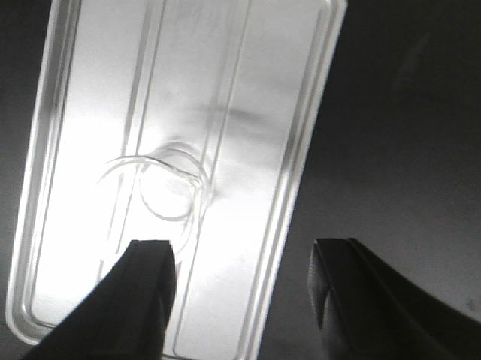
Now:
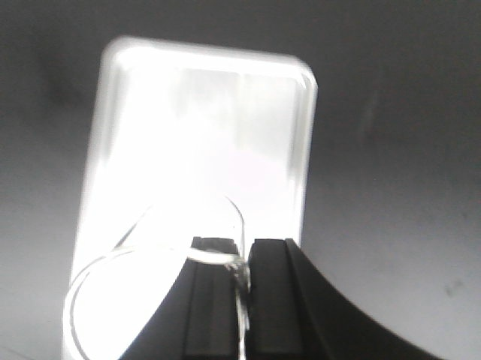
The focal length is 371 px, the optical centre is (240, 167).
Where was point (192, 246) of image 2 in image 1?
on the gripper
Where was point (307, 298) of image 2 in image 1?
on the gripper
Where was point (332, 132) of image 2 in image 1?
[358, 84]
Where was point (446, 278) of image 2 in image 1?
[467, 290]
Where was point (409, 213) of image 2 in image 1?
[438, 204]
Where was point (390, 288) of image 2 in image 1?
hidden
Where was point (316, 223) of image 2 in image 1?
[316, 199]
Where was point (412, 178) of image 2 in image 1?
[454, 160]
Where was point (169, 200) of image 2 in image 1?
[134, 144]
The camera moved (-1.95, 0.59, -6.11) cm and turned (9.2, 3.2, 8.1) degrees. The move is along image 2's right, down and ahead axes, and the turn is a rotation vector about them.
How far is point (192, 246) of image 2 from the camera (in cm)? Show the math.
Match in image 1: it moves with the camera, so can't triangulate
Estimated depth: about 10.4 cm
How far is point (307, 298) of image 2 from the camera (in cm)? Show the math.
Match in image 1: it moves with the camera, so can't triangulate
Estimated depth: about 8.0 cm
